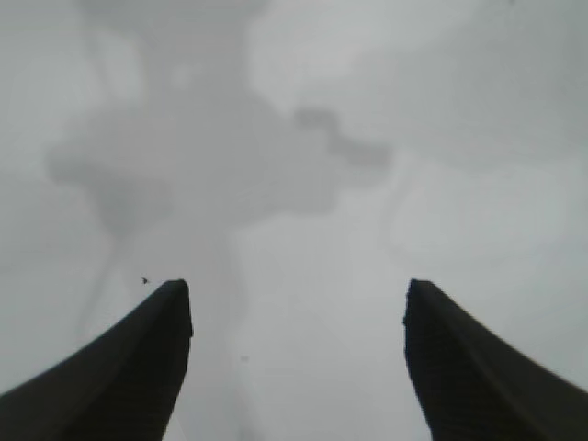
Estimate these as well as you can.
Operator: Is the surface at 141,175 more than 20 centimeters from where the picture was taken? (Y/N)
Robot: Y
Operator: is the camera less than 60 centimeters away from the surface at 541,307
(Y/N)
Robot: Y
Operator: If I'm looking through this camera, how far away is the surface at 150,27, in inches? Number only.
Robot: 8.8
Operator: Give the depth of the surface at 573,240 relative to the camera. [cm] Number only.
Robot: 27.6
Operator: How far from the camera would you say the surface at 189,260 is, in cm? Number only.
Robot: 26.7
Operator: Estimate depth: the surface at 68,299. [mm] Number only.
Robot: 271
